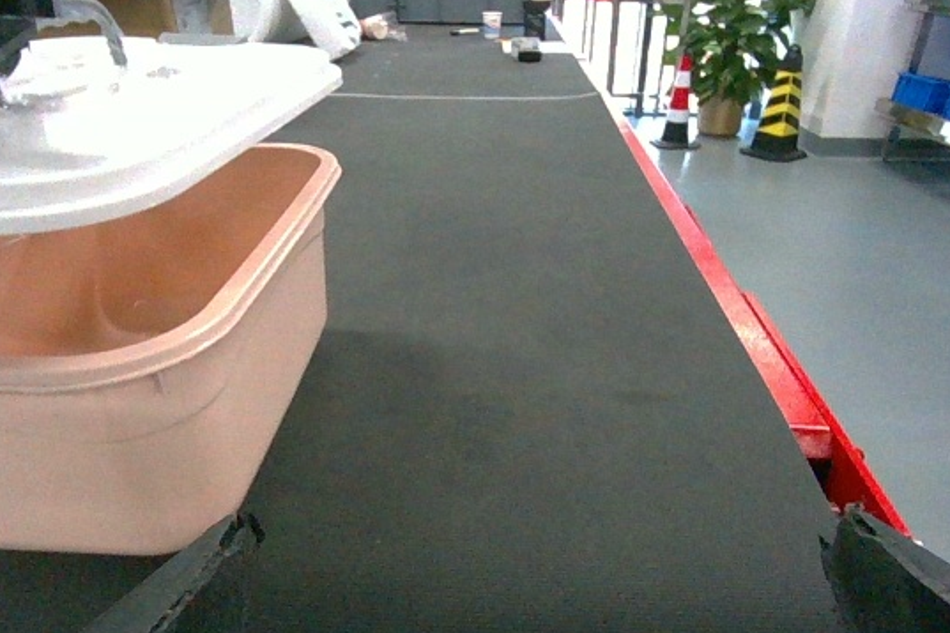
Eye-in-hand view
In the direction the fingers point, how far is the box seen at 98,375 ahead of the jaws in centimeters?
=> 16.5 centimeters
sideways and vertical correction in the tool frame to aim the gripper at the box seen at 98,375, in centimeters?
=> 16.2 centimeters to the left and 7.1 centimeters down
